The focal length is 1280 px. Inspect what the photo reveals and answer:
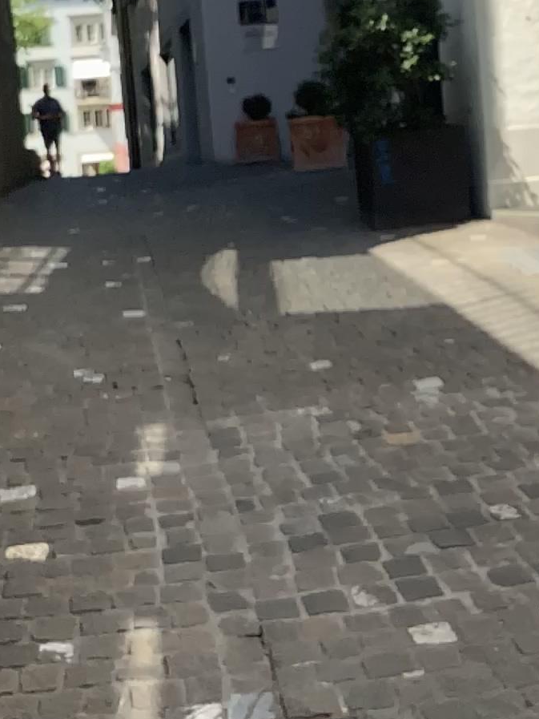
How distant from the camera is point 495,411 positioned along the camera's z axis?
13.7 feet

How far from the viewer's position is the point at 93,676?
2.76 meters

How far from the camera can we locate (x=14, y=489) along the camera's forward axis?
3796 mm

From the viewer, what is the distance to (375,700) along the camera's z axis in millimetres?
2610

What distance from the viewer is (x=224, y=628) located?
9.64 feet

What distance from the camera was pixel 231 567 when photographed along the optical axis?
323cm

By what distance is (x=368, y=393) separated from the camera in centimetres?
447

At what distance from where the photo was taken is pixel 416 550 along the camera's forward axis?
3244 mm
